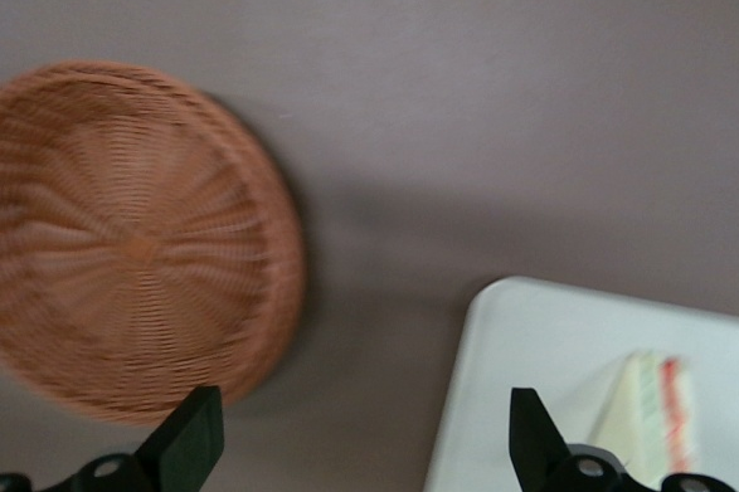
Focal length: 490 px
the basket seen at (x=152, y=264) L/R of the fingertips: left
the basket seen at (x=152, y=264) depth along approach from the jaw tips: 258mm
